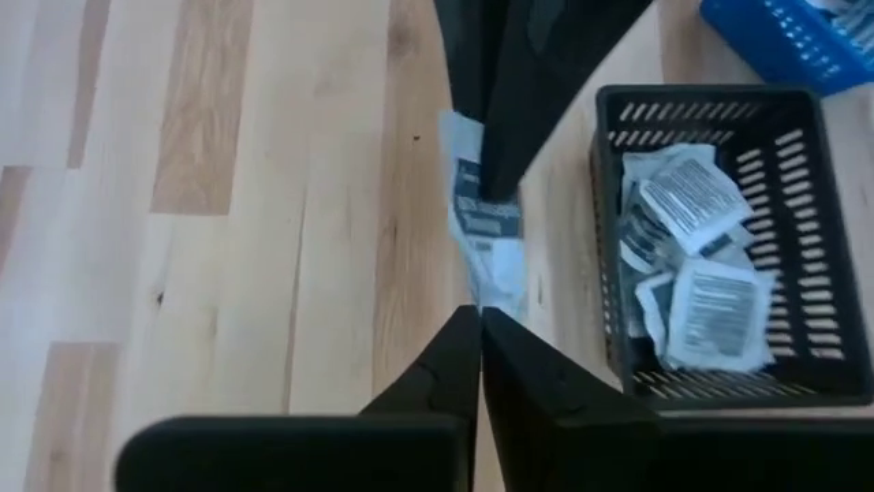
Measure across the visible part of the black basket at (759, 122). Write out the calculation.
Physical span ≈ 15.2 cm
Opposite edges: (715, 86), (742, 407)
Apparent span = √((742 − 715)² + (407 − 86)²) = 322 px
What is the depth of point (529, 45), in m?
0.102
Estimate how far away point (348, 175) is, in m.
0.260
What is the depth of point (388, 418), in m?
0.036
